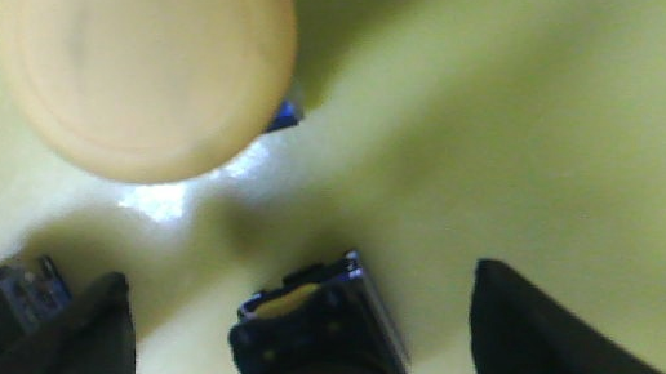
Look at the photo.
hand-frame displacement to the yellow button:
Left by 21 millimeters, up by 58 millimeters, back by 17 millimeters
